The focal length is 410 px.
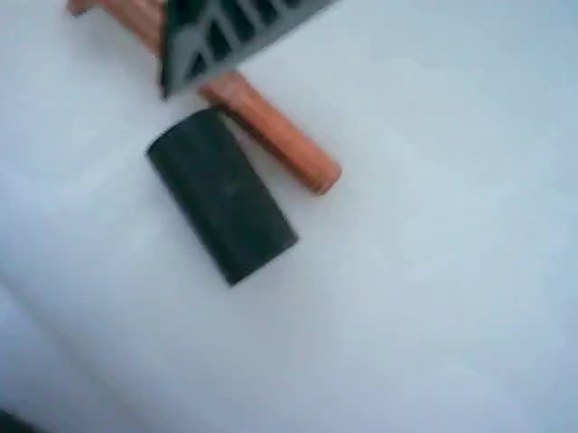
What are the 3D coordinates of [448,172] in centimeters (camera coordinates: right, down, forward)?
(8.0, -2.4, 21.8)

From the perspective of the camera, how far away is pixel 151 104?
209 mm

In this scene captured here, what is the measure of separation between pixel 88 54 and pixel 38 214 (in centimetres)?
8.5

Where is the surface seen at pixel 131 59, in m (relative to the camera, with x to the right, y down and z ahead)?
(-0.085, -0.079, 0.207)

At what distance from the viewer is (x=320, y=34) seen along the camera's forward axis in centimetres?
21.2

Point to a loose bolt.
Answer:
(271, 135)

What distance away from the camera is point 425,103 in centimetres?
21.6

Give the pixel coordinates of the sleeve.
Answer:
[222,207]

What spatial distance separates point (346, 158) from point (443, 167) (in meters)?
0.053

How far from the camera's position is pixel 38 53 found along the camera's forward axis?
20.5 centimetres

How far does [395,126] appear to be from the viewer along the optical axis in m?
0.216

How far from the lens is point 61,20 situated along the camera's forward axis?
20.4 cm

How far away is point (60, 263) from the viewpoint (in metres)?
0.211

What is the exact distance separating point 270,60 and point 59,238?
0.142m

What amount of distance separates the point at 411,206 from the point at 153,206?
0.136 m

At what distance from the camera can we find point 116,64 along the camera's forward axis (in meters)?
0.207
